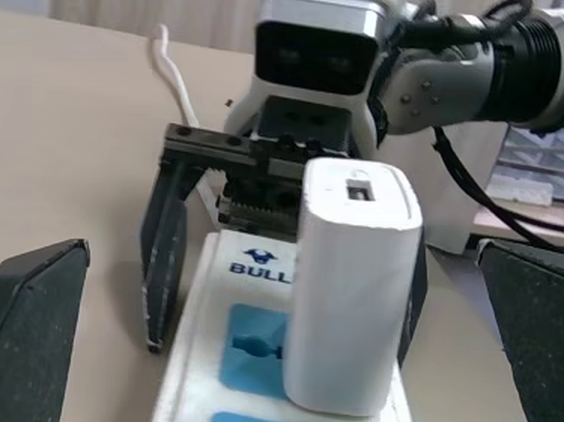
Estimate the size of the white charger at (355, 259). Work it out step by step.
Actual size ≈ 5.7 cm
Edge pixels: (338, 414), (367, 161)
Size in pixels = √((367 − 338)² + (414 − 161)²) = 255 px
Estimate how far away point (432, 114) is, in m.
0.311
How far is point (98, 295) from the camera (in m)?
0.224
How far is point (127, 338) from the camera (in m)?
0.204
